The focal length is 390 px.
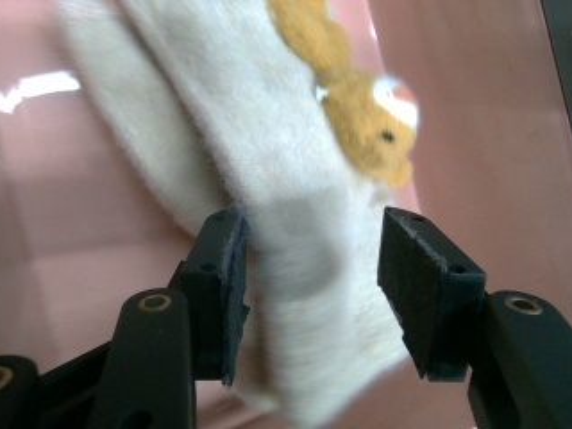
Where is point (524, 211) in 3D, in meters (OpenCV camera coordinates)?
(0.099, -0.001, 0.162)

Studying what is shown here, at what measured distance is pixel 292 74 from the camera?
4.39 inches

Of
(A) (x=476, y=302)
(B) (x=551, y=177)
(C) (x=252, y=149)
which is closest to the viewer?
(A) (x=476, y=302)

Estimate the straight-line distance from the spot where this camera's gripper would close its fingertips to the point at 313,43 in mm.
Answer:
61

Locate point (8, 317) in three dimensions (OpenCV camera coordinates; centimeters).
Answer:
(-9.2, 3.4, 12.6)

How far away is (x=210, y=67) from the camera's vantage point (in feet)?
0.335

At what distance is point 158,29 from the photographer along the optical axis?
102mm

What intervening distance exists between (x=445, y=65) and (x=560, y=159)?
0.064 meters

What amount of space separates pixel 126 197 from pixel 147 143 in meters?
0.048

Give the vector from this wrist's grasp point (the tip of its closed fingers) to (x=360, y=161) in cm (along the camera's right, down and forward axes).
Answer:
(1.4, -2.3, 0.1)

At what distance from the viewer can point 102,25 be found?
11.3 cm

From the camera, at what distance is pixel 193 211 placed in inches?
4.45

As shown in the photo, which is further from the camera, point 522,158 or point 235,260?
point 522,158

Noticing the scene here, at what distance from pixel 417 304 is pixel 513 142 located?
0.113 meters

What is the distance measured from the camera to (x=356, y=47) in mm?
200

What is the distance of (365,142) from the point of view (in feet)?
0.366

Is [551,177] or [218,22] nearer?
[218,22]

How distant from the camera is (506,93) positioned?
158 millimetres

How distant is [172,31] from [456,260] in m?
0.089

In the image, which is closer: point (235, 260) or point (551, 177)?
point (235, 260)

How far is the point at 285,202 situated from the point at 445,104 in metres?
0.121

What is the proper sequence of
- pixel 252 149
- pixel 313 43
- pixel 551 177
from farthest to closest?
1. pixel 551 177
2. pixel 313 43
3. pixel 252 149

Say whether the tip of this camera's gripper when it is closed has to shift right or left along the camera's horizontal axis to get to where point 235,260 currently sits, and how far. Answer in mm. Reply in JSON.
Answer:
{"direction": "left", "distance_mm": 19}

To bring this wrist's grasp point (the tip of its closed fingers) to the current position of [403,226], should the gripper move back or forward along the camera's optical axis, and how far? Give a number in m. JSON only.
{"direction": "back", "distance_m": 0.023}

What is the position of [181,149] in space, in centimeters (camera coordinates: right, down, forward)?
(-2.9, -1.8, 10.8)

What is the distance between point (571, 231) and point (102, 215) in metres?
0.177

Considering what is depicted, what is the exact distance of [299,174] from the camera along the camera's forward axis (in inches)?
3.97
